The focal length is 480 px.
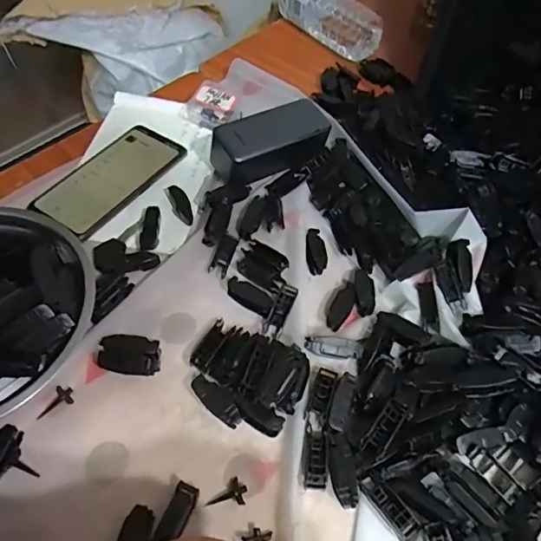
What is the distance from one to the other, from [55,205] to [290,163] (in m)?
0.253

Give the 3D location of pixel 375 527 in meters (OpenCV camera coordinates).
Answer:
(0.076, 0.186, 0.349)

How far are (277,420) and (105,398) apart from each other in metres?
0.143

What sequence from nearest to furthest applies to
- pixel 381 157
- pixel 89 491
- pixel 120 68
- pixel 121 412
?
pixel 89 491 < pixel 121 412 < pixel 381 157 < pixel 120 68

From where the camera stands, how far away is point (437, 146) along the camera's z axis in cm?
54.5

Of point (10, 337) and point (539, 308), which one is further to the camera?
point (539, 308)

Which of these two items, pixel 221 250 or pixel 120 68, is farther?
pixel 120 68

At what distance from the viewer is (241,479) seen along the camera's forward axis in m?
0.366

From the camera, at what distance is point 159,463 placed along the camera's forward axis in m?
0.370

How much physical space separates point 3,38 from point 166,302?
94.9 centimetres

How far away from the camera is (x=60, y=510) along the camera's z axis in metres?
0.346

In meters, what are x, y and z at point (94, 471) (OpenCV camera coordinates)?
(-0.131, 0.149, 0.359)

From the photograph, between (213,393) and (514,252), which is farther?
(514,252)

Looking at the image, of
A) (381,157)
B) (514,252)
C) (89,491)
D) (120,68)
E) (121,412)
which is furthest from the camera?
(120,68)

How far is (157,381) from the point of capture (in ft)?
1.334

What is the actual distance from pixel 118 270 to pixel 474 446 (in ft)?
1.098

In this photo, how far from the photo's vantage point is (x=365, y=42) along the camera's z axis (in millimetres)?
656

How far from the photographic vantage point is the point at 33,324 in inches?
14.19

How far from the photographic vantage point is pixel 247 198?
0.513 metres

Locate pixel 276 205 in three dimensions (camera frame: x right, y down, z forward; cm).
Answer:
(0.6, -6.9, 51.3)

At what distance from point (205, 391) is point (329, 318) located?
132mm

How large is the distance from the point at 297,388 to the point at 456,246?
0.193m

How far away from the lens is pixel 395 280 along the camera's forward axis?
1.469 ft
